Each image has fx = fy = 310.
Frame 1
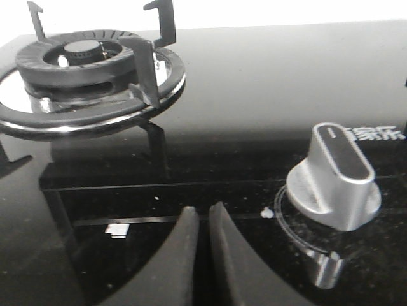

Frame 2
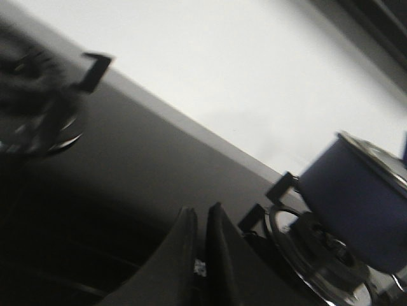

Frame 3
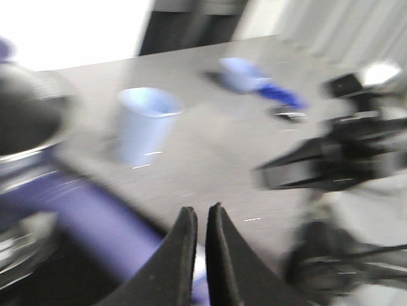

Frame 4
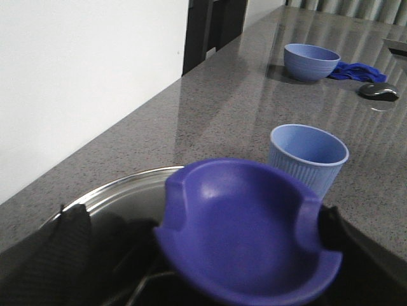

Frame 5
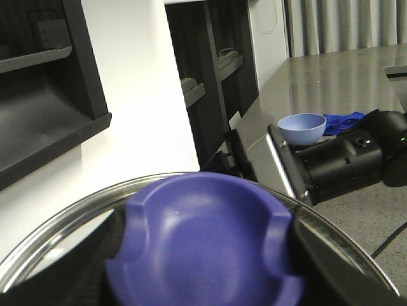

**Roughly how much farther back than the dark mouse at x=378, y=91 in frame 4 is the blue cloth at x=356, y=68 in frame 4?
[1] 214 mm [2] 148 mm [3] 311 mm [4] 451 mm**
2

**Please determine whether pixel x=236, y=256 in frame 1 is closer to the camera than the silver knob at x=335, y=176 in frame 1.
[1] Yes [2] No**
1

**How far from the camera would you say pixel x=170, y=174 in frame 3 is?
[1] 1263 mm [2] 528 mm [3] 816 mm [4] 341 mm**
2

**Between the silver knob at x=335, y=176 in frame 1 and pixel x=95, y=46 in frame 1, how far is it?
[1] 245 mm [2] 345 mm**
1

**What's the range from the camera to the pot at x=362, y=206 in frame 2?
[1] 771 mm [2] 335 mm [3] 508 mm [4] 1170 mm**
2

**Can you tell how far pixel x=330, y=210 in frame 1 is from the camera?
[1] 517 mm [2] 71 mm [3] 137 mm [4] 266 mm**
3

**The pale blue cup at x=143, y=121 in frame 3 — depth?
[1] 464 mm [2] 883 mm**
1

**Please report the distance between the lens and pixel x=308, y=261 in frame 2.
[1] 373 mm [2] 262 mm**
1

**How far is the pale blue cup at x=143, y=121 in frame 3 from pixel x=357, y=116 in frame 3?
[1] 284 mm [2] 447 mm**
1

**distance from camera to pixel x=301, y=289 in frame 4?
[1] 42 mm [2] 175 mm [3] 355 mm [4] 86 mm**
4

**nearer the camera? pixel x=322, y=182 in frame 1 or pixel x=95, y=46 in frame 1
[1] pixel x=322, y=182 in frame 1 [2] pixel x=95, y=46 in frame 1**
1

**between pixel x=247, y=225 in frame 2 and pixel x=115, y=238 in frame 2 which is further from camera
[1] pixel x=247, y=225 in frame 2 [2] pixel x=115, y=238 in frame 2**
1

